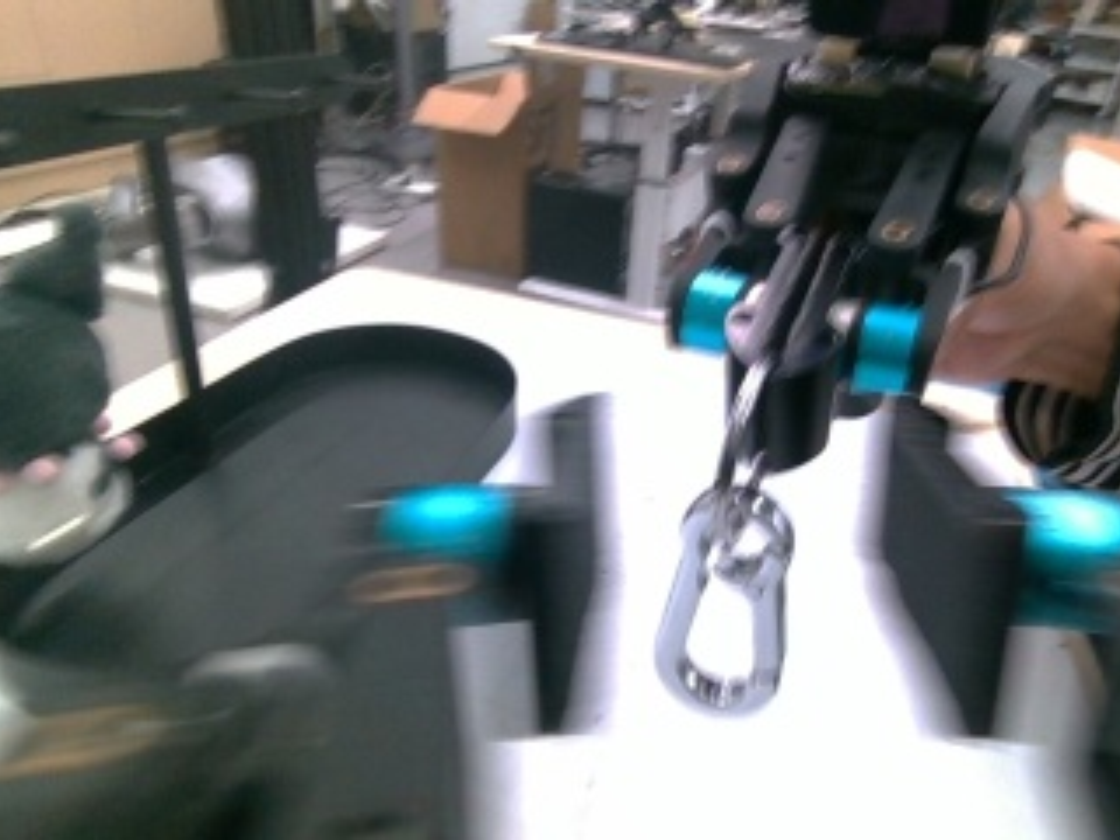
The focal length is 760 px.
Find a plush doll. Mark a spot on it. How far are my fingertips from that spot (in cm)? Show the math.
Where the fingertips would meet: pixel (733, 470), depth ≈ 11.4 cm
Plush doll: pixel (15, 358), depth ≈ 25.3 cm
Forward = object depth − fingertip depth = 25.3 − 11.4 = 13.9 cm
Right of the fingertips ≈ -22.9 cm
Down from the fingertips ≈ -2.8 cm
Distance = √(forward² + right² + down²) = √(13.9² + (-22.9)² + (-2.8)²) = 26.9 cm
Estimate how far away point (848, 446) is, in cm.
49.8
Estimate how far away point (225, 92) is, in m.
0.337
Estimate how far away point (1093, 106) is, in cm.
379.7
